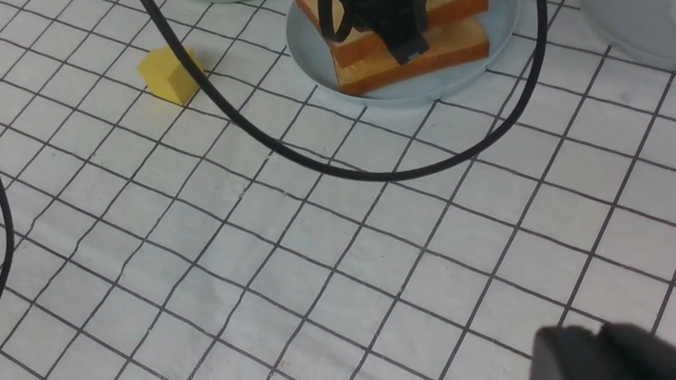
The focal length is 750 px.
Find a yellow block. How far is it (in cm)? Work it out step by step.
Position in the image: (168, 79)
Opposite edges: (148, 53), (186, 103)
Size in pixels = sqrt((186 - 148)^2 + (103 - 53)^2) = 63 px
Actual size: about 5.1 cm
Distance from the camera = focal length * actual size / size in pixels = 750 * 5.1 / 63 = 60.7 cm
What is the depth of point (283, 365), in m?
0.49
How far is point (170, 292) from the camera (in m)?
0.54
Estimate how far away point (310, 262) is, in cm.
52.7
